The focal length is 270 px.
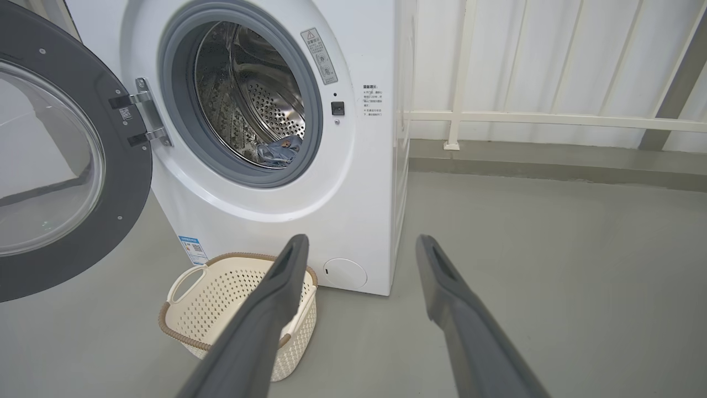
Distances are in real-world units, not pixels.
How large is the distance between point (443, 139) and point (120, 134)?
107.4 centimetres

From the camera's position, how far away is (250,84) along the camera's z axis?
2.491 feet

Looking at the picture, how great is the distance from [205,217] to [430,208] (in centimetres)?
67.7

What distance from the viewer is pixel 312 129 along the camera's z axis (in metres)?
0.46

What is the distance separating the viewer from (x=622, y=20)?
0.81m

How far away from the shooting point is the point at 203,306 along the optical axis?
1.918ft

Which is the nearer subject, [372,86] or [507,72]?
[372,86]

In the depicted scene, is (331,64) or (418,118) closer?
(331,64)

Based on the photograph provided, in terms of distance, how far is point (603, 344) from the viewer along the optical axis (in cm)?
48.8

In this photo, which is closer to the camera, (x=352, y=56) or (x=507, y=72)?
(x=352, y=56)

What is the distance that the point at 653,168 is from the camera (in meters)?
0.92

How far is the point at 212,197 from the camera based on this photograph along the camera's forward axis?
0.60 m

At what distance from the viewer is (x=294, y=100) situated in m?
0.75

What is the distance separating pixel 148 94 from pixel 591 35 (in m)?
1.28

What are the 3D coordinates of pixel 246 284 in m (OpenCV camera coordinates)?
(-0.248, 0.210, 0.641)

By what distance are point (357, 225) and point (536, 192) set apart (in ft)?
2.64

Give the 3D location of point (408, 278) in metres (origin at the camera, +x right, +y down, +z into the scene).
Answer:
(0.141, 0.203, 0.668)
